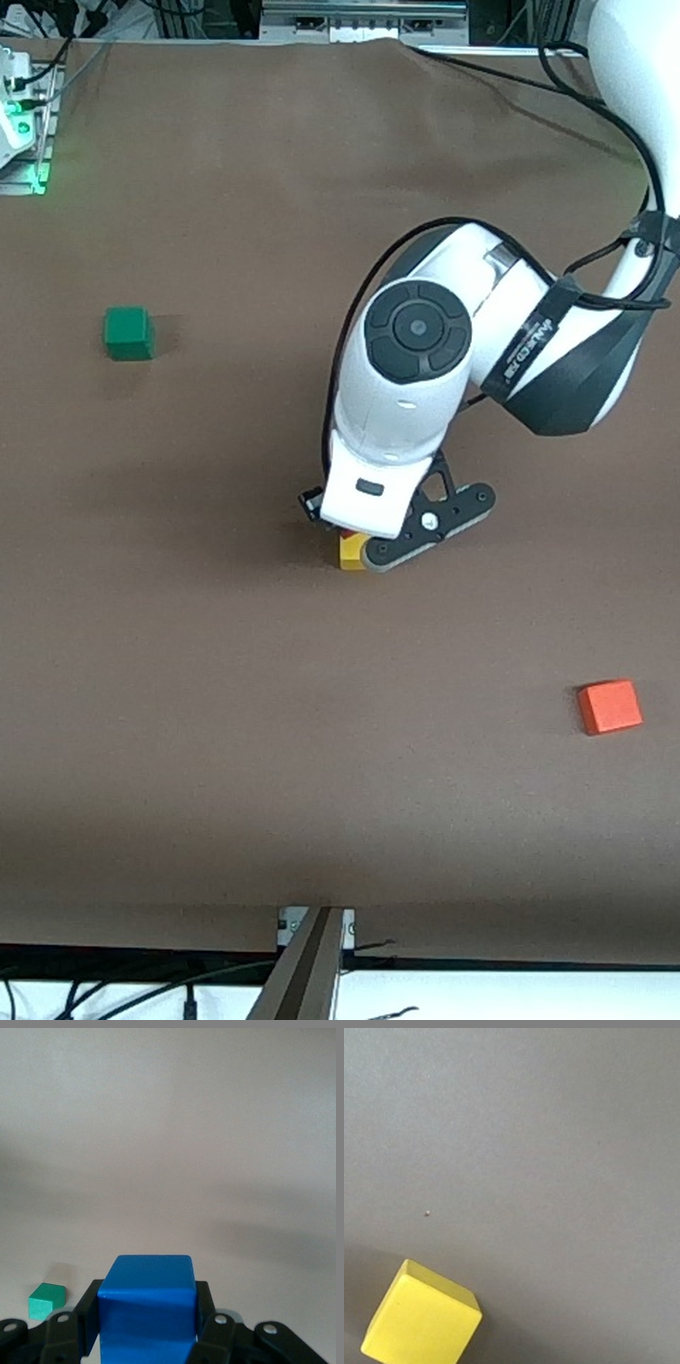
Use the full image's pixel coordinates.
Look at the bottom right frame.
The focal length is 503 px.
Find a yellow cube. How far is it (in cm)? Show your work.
Position in the image: (420, 1316)
Edge pixels: (380, 1303), (466, 1347)
Span in pixels = √((466 - 380)² + (1347 - 1303)²) = 97 px
Physical span ≈ 5.3 cm
Distance = focal length · physical span / span in pixels = 503 · 5.3 / 97 = 27.5 cm
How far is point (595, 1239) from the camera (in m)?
0.321
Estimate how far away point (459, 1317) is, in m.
0.273
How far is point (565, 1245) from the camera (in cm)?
32.0
